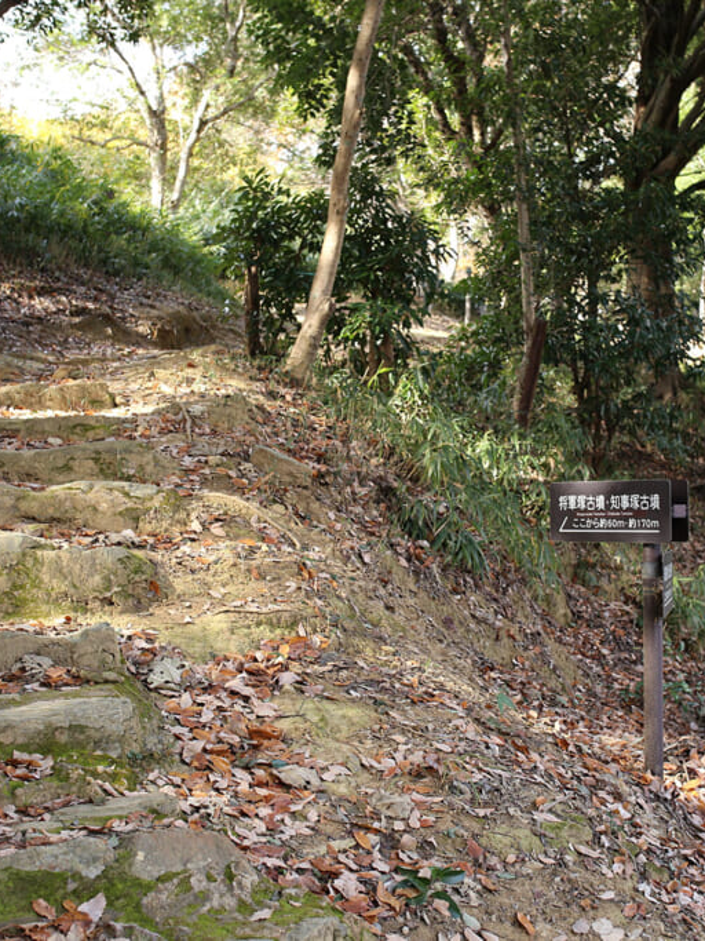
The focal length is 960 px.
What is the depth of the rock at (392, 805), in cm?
427.7
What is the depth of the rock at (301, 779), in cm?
417.6
